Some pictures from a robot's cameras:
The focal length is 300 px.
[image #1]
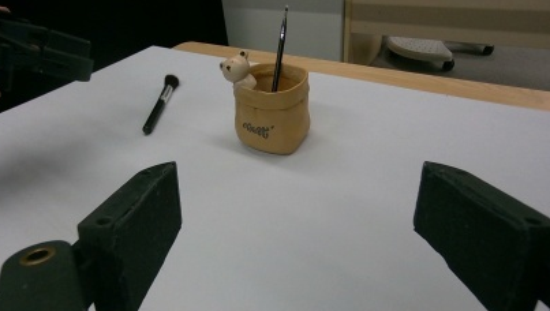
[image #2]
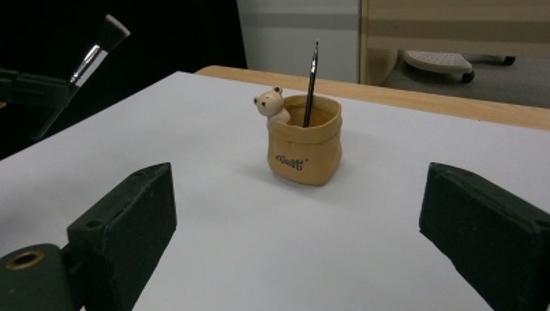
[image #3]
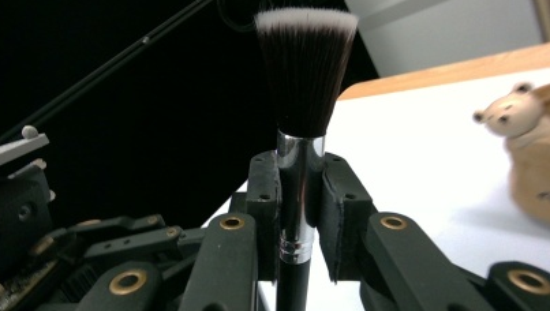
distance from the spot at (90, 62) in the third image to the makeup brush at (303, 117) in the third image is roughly 49in
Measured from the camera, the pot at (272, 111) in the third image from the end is 11in away.
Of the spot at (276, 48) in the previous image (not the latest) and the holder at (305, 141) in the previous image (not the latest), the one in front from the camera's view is the holder at (305, 141) in the previous image (not the latest).
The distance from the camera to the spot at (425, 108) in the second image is 18in.
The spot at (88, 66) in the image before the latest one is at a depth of 12in.
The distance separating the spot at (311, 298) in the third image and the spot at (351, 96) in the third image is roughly 18in.
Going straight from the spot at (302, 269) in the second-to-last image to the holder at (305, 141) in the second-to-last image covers 5in.
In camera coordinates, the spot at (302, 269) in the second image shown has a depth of 10in.
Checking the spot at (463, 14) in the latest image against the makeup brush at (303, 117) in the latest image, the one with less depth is the makeup brush at (303, 117) in the latest image.
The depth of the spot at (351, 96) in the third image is 25in.
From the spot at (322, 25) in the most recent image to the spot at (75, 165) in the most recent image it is 48in.
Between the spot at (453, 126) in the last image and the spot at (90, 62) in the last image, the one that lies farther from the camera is the spot at (90, 62) in the last image.
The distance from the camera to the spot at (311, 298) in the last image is 11in.
